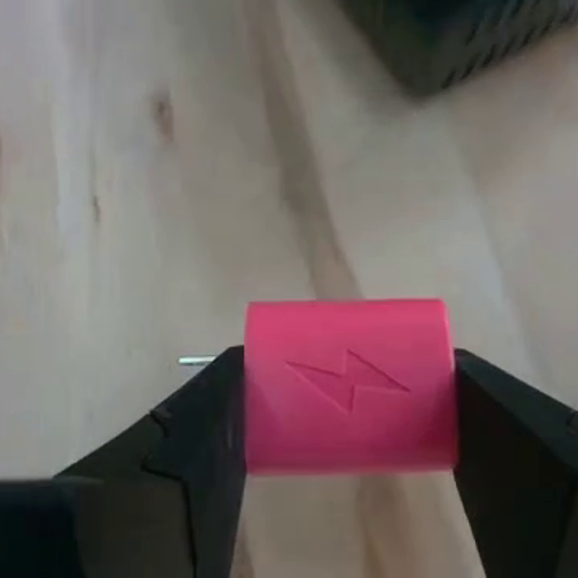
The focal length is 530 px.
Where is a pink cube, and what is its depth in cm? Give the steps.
Position in the image: (352, 386)
Edge pixels: (348, 301), (352, 473)
Apparent size = sqrt((352 - 348)^2 + (473 - 301)^2) = 172 px
Actual size: about 3.1 cm
Depth = focal length * actual size / apparent size = 530 * 3.1 / 172 = 9.6 cm
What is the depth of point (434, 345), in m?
0.095
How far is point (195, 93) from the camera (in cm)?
18.4
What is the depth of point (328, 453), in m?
0.093
